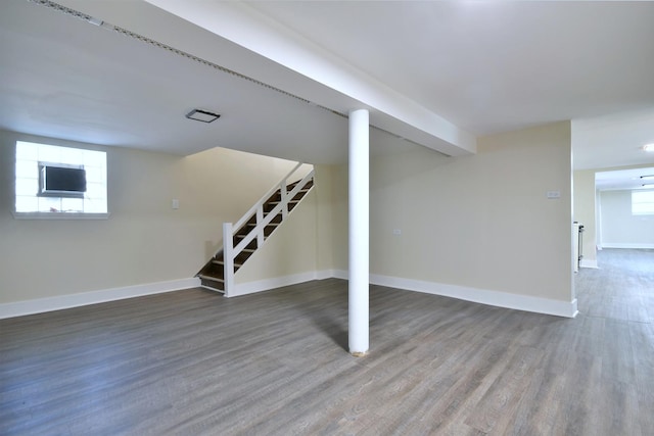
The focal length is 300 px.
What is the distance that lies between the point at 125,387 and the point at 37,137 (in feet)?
12.1

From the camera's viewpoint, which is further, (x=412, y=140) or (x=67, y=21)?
(x=412, y=140)

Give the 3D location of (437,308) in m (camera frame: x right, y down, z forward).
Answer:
(1.49, 1.22, 4.06)

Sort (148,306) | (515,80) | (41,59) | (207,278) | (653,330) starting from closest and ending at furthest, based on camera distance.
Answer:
(41,59)
(515,80)
(653,330)
(148,306)
(207,278)

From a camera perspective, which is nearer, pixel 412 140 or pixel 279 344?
pixel 279 344

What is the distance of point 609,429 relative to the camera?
175 cm

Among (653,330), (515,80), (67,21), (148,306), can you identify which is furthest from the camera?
(148,306)

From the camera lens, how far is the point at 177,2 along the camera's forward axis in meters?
1.45

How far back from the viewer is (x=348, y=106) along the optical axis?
2.62 m

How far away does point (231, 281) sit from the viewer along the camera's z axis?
15.5 ft

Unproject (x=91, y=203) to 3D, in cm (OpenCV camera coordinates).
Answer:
(-341, -21, 438)

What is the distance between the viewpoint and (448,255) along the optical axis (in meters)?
4.75

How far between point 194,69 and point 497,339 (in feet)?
12.0

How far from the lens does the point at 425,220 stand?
5.00m

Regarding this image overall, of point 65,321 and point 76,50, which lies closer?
point 76,50

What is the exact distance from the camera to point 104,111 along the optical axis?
3.09 m

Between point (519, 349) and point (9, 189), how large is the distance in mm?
5996

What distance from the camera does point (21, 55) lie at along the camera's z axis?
2.05 m

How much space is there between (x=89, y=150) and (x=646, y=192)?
1677cm

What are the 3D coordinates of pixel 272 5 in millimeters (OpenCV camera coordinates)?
(-308, -1199, 1706)

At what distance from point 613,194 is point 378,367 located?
14552 mm

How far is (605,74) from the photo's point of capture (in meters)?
2.49

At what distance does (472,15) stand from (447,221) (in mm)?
3370
